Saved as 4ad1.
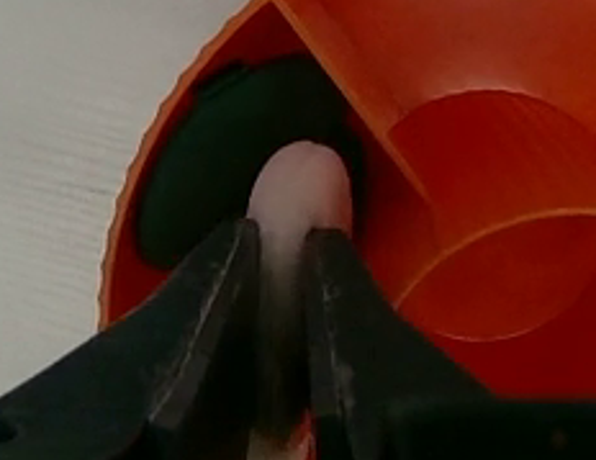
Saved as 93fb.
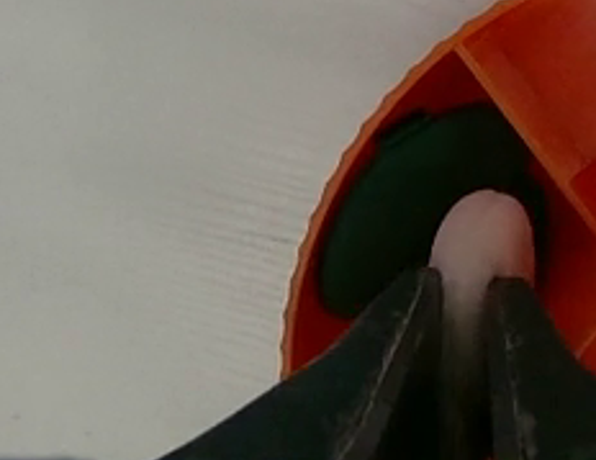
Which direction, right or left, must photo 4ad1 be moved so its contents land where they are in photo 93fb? Right
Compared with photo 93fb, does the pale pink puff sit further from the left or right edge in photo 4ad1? Right
